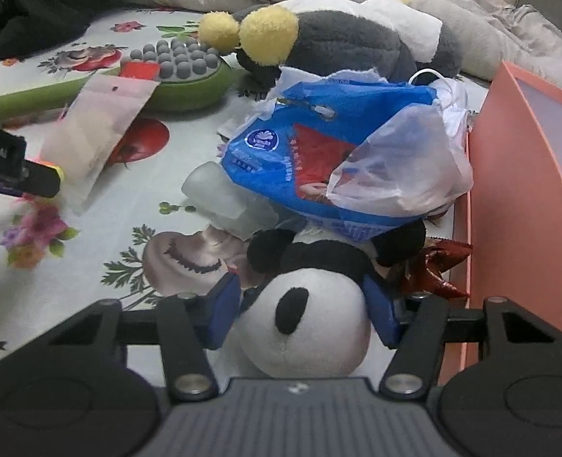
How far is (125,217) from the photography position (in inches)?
9.11

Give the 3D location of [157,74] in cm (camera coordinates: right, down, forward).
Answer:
(-10.9, -13.0, 27.7)

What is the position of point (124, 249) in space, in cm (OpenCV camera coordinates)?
(-10.0, 1.5, 21.5)

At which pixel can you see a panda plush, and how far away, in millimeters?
(305, 320), 119 millimeters

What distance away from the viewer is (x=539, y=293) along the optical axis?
113 mm

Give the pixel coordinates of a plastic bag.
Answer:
(343, 156)

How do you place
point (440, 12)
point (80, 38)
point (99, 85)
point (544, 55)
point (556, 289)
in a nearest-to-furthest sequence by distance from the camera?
1. point (556, 289)
2. point (99, 85)
3. point (80, 38)
4. point (440, 12)
5. point (544, 55)

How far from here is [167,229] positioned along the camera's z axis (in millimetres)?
231

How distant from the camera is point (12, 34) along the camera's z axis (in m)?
0.342

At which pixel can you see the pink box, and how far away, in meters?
[535, 194], 0.142 meters

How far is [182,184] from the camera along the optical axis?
239 mm

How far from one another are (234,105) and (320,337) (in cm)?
28.5

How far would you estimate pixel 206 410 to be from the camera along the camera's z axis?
0.053 m

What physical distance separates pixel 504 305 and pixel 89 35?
58.6cm

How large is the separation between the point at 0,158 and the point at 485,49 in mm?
660

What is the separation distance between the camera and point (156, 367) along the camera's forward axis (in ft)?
0.528

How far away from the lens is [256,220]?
0.228 meters

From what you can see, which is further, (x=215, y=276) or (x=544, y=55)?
(x=544, y=55)

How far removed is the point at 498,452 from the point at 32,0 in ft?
1.980

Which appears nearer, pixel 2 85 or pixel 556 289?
pixel 556 289
